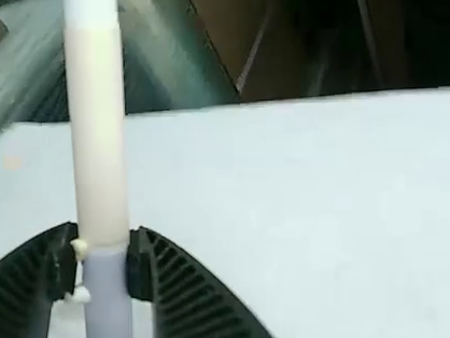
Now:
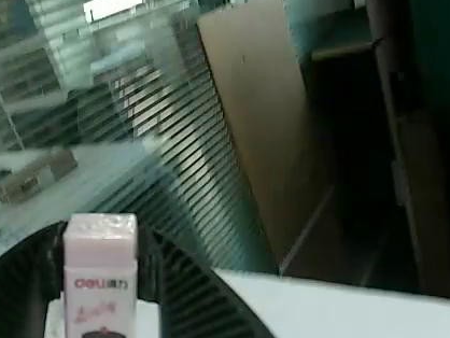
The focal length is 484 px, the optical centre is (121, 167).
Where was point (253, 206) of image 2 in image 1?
[203, 28]
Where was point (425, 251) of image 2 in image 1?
[379, 35]
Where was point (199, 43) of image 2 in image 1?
out of view
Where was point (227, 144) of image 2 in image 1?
out of view
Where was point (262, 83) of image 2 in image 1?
out of view
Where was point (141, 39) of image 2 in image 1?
out of view
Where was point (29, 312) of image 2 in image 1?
on the gripper
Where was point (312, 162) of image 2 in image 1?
out of view
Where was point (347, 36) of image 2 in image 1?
out of view
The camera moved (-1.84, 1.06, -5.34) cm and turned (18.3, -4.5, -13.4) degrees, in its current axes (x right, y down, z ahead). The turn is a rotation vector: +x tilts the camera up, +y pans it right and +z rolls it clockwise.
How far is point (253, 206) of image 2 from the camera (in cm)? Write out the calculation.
Same point in image 1: (203, 28)
Lens distortion: small
Corrected for the turn = (203, 28) rotated by (-18.3, 4.5, 13.4) degrees = (251, 211)
Disparity in y = 211 - 206 = 5 px, too small to triangulate
Depth ≈ 127.0 cm
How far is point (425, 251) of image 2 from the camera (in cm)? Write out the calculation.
Same point in image 1: (379, 35)
Lens distortion: small
Corrected for the turn = (379, 35) rotated by (-18.3, 4.5, 13.4) degrees = (432, 258)
Disparity in x = 432 - 425 = 7 px, too small to triangulate
Depth ≈ 110.1 cm
